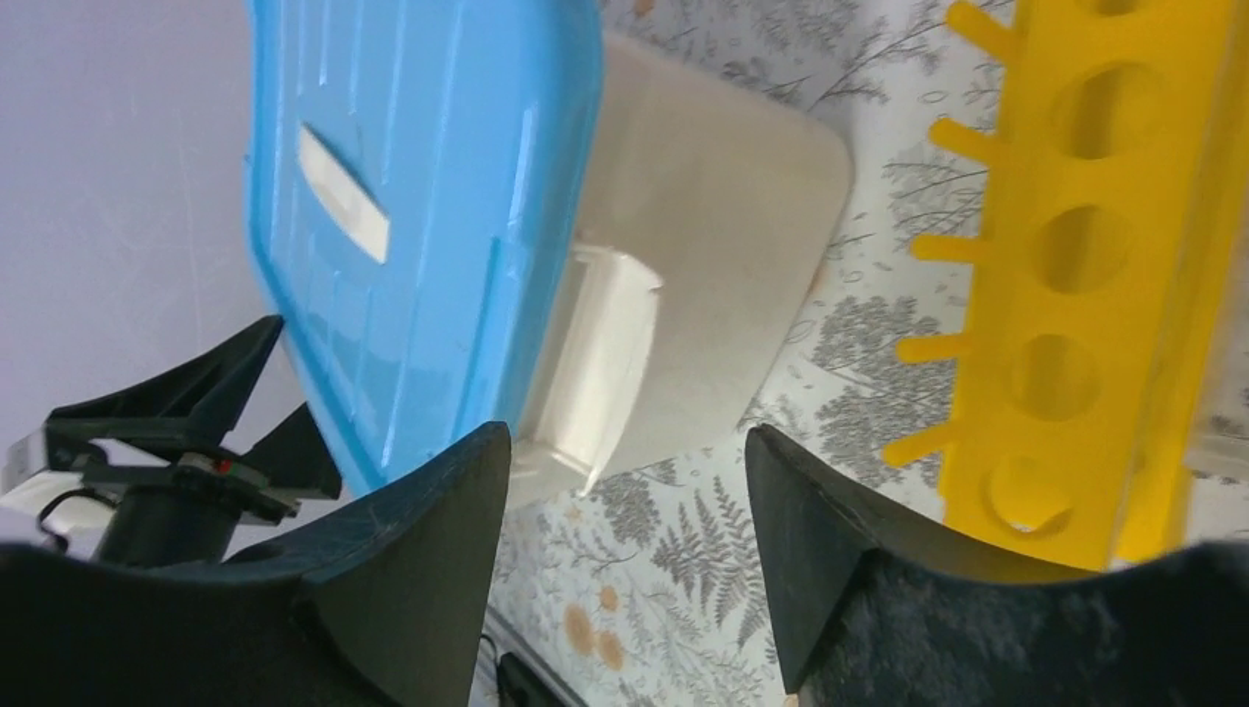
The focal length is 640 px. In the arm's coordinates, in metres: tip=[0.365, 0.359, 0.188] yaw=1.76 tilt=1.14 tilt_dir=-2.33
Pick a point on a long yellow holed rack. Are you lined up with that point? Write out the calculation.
Long yellow holed rack: at (1112, 155)
Where the gripper would land if it went straight down: (954, 394)
Error right in the image: about 0.069 m
Error up in the image: about 0.065 m
Image right, in the arm's axes = (cos(yaw), sin(yaw)) = (cos(1.76), sin(1.76)) = (-0.188, 0.982)
Image up, in the arm's axes = (-sin(yaw), cos(yaw)) = (-0.982, -0.188)
Move = error right * image right + error up * image up = 0.069 * (-0.188, 0.982) + 0.065 * (-0.982, -0.188) = (-0.077, 0.056) m
Goal = tip + move = (0.365, 0.359) + (-0.077, 0.056) = (0.288, 0.415) m
Length of the move = sqrt((-0.077)^2 + 0.056^2) = 0.095 m
Lined up (within 0.02 m)? 0.095 >= 0.02, so no
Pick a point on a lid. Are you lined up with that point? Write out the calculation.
Lid: at (427, 99)
Where the gripper would land if it went straight down: (954, 394)
Error right in the image: about -0.088 m
Error up in the image: about 0.100 m
Image right, in the arm's axes = (cos(yaw), sin(yaw)) = (cos(1.76), sin(1.76)) = (-0.188, 0.982)
Image up, in the arm's axes = (-sin(yaw), cos(yaw)) = (-0.982, -0.188)
Move = error right * image right + error up * image up = -0.088 * (-0.188, 0.982) + 0.100 * (-0.982, -0.188) = (-0.082, -0.105) m
Goal = tip + move = (0.365, 0.359) + (-0.082, -0.105) = (0.283, 0.254) m
Length of the move = sqrt((-0.082)^2 + (-0.105)^2) = 0.133 m
Lined up (within 0.02 m)? 0.133 >= 0.02, so no
